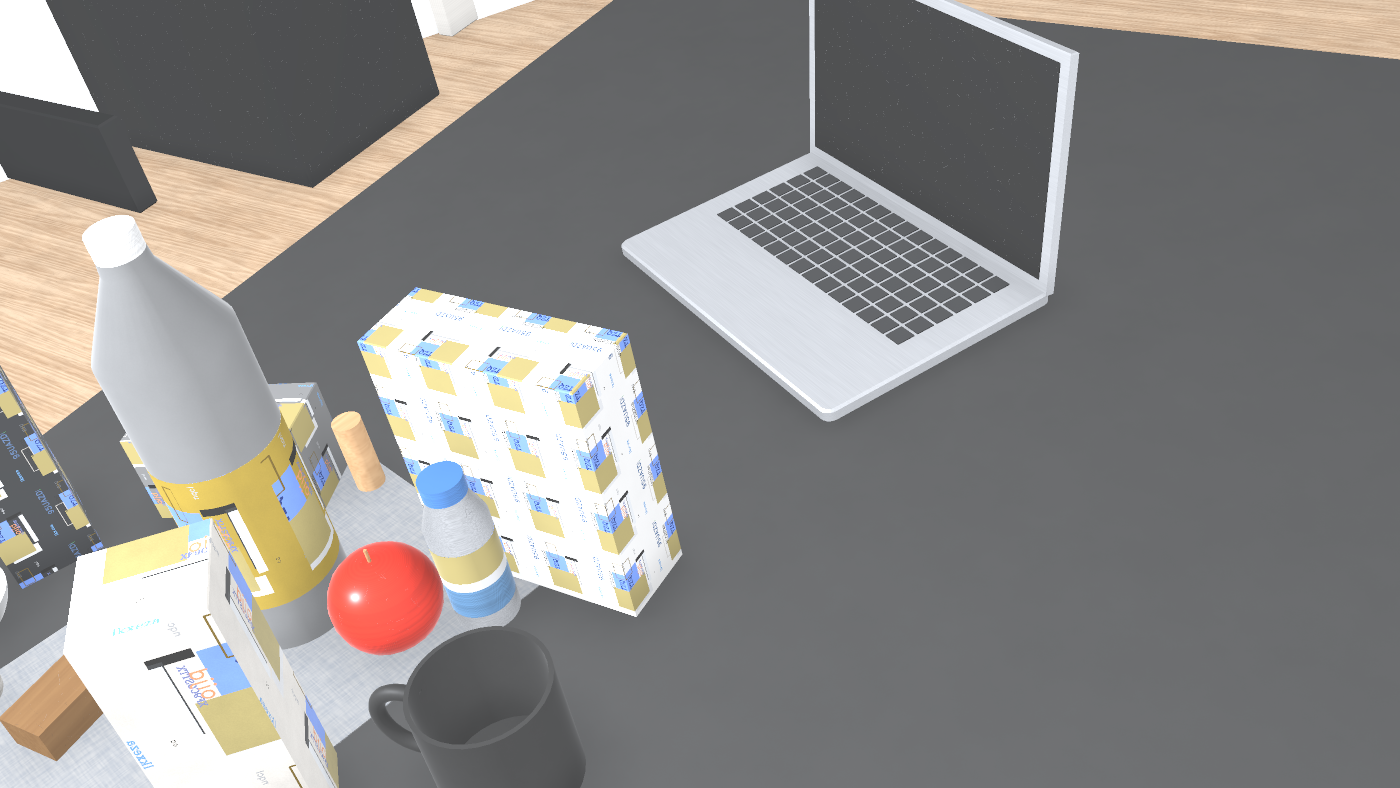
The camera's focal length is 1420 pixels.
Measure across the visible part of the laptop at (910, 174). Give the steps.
Real span: about 31.6 cm
Edge pixels: (761, 368), (1022, 29)
Span in the image = sqrt((1022 - 761)^2 + (368 - 29)^2) = 428 px
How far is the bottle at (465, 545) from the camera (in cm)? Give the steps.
Real span: about 4.3 cm
Edge pixels: (433, 558), (497, 533)
Span in the image = sqrt((497 - 433)^2 + (558 - 533)^2) = 69 px
Distance from the camera = focal length * real span / span in the image = 1420 * 4.3 / 69 = 88.5 cm
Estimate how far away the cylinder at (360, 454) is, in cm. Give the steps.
Real span: about 6.5 cm
Edge pixels: (342, 413), (375, 489)
Span in the image = sqrt((375 - 342)^2 + (489 - 413)^2) = 83 px
Distance from the camera = focal length * real span / span in the image = 1420 * 6.5 / 83 = 111.2 cm
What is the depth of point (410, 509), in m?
1.052
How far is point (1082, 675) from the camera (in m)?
0.838
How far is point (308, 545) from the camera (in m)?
0.932
